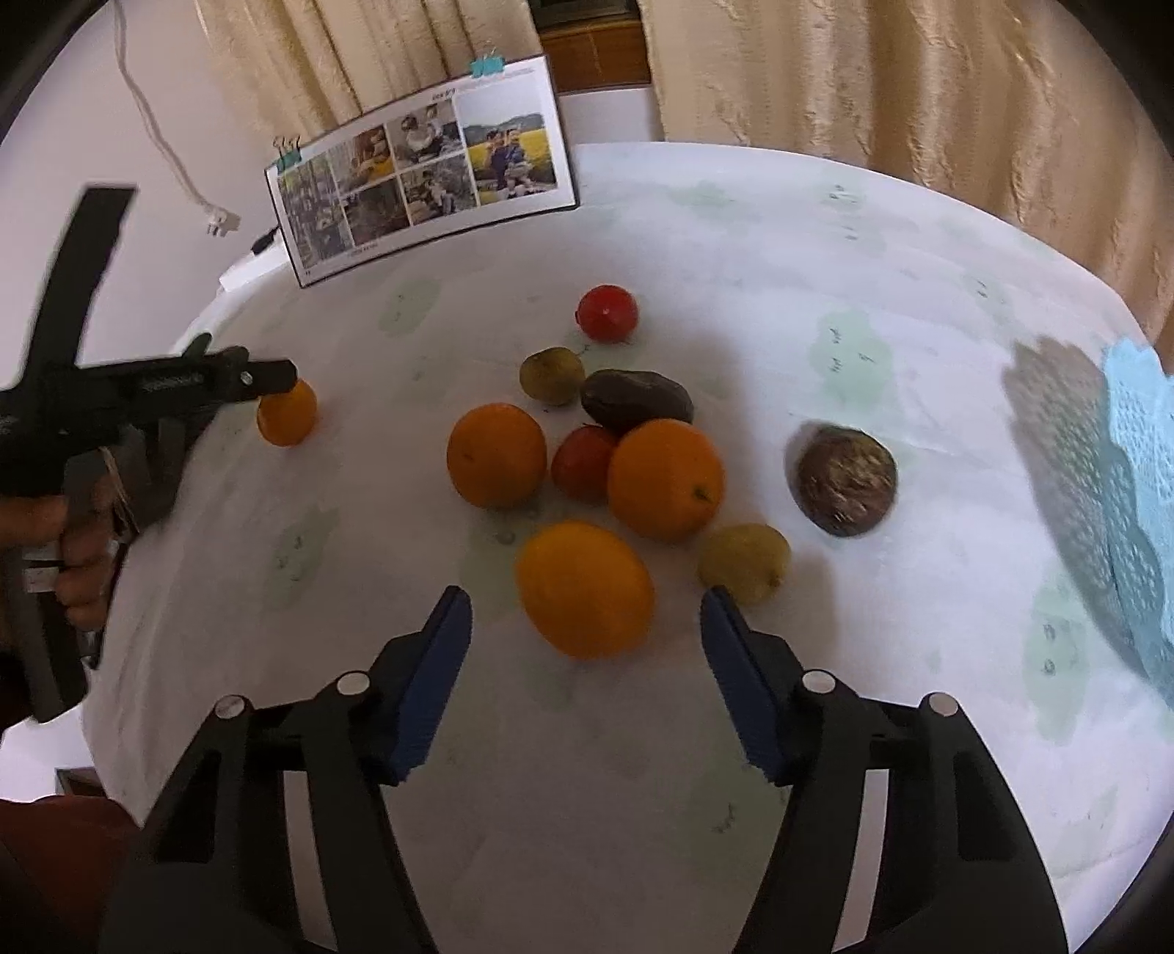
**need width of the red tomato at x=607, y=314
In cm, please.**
3.1 centimeters.

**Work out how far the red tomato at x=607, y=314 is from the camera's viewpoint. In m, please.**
0.202 meters.

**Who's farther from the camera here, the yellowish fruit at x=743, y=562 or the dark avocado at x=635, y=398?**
The dark avocado.

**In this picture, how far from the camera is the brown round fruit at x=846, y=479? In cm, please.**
13.1 centimeters.

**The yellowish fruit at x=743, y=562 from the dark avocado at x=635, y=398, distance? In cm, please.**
7.0 centimeters.

